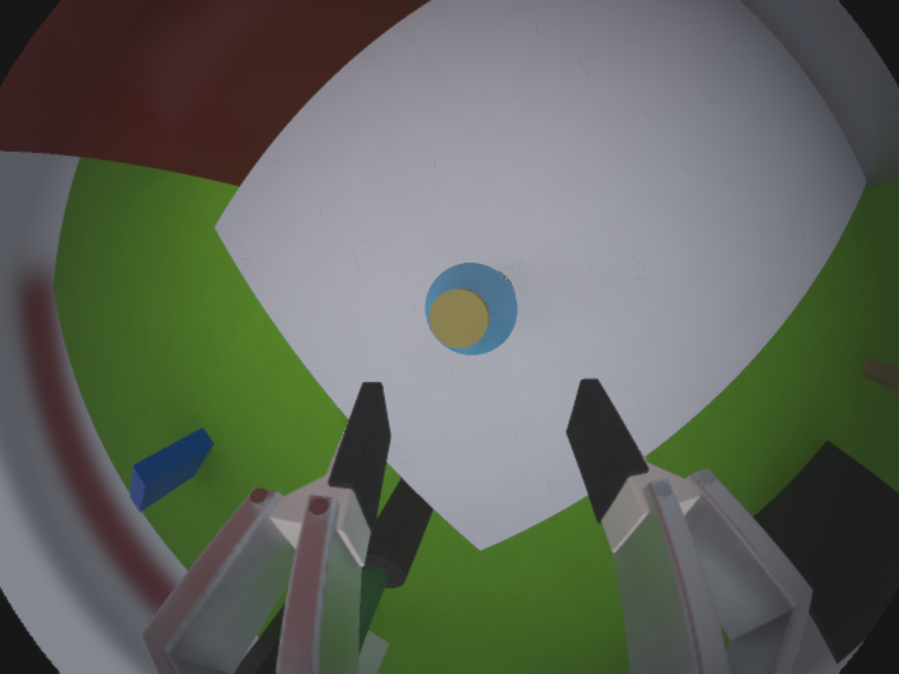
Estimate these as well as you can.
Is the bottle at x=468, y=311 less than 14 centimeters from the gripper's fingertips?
Yes.
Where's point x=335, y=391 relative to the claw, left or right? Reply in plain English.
Measured against the claw, point x=335, y=391 lies left.
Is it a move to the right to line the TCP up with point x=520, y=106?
Yes.
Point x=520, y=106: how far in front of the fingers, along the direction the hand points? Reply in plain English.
To be level with point x=520, y=106, the gripper must still advance 26.9 centimeters.
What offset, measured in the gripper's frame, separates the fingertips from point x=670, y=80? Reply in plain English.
From the current fingertip position, point x=670, y=80 is reached by moving 24.3 centimeters to the right, 22.4 centimeters up and 25.4 centimeters forward.
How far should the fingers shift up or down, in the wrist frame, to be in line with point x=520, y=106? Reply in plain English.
To bring the jaws onto point x=520, y=106 vertically in the wrist view, the gripper should travel 15.4 centimeters up.
